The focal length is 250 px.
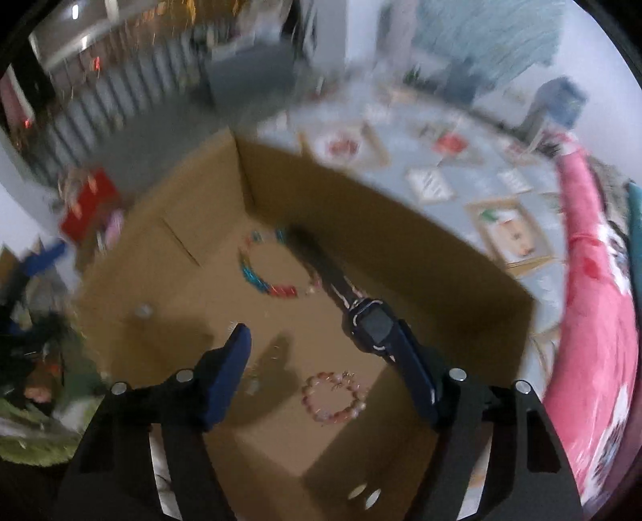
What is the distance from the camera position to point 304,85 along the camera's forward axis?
4.642ft

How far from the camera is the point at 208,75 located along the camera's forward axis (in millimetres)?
1016

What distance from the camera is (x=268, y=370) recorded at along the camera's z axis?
217 mm

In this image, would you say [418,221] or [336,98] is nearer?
[418,221]

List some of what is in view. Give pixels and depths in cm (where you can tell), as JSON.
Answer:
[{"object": "watch", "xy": [371, 327], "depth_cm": 21.9}, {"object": "pink bracelet", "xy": [333, 397]}]

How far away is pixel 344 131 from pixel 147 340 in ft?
1.389

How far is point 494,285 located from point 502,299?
0.016 meters

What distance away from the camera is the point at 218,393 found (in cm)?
7.0

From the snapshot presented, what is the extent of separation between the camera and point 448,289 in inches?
7.13

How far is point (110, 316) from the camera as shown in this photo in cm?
17.1

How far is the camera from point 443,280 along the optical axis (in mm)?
179

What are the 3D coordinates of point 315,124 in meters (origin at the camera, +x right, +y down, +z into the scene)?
(-0.004, -0.251, 0.390)

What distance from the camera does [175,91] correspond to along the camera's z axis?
1628 millimetres

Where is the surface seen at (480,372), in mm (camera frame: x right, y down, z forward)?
(130, 85, 152)

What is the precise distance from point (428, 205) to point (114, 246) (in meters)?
0.357

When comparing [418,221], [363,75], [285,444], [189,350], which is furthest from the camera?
[363,75]

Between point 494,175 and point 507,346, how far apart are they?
347 millimetres

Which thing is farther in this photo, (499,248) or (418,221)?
(499,248)
